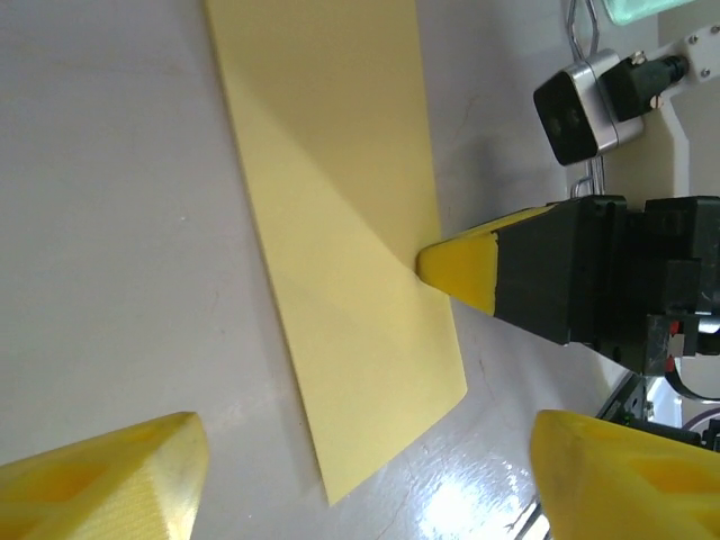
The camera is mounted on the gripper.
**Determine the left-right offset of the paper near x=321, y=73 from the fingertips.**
0.017 meters to the left

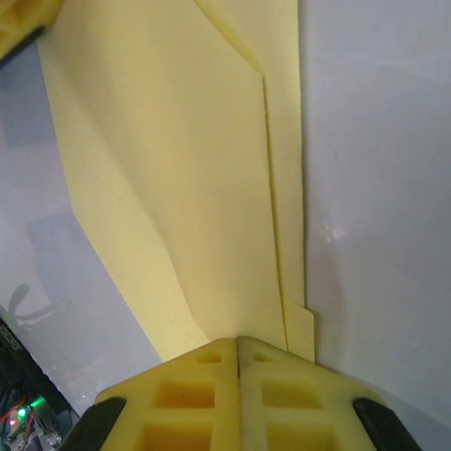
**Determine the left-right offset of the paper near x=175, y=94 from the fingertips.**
0.014 meters to the left

